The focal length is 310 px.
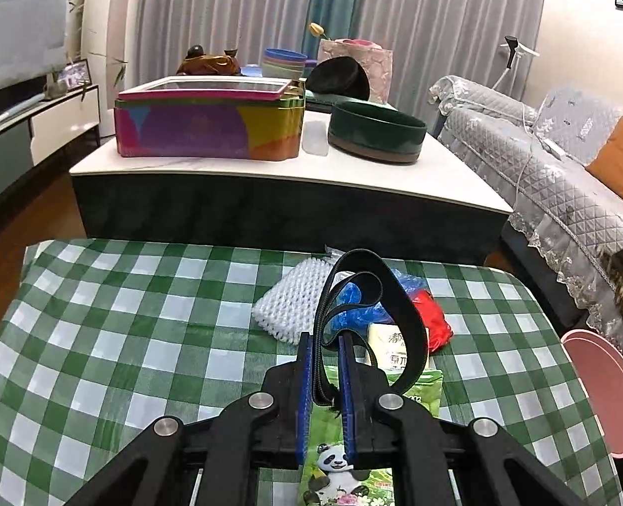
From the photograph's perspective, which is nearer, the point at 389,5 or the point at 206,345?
the point at 206,345

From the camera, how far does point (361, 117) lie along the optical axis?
36.7 cm

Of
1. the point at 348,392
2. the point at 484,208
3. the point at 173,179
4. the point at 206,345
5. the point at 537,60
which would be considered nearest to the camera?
the point at 348,392

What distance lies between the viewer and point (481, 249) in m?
0.390

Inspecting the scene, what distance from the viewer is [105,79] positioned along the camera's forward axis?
1258mm

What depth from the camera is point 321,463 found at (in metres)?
0.181

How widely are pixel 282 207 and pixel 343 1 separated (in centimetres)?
195.6

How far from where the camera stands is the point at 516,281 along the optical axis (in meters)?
0.393

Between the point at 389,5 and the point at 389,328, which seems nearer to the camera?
the point at 389,328

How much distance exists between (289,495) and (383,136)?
0.398 meters

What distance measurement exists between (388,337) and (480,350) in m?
0.132

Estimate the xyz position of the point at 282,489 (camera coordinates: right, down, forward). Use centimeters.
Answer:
(-2.3, 16.4, 16.8)

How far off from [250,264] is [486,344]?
0.284 metres

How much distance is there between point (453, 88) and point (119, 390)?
1.848 m

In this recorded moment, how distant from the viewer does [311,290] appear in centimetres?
28.4

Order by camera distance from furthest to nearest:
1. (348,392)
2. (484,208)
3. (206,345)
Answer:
1. (484,208)
2. (206,345)
3. (348,392)

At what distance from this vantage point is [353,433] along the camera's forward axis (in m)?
0.065

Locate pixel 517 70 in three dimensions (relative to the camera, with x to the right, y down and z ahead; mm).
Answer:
(1512, -1399, 1616)

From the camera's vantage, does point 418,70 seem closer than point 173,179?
No

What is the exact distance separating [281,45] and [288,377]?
2.175 meters

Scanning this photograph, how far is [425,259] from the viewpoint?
0.393 metres

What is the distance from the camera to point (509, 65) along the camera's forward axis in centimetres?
153.3

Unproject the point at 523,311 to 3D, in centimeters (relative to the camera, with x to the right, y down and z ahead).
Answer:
(28.8, 7.7, 34.1)
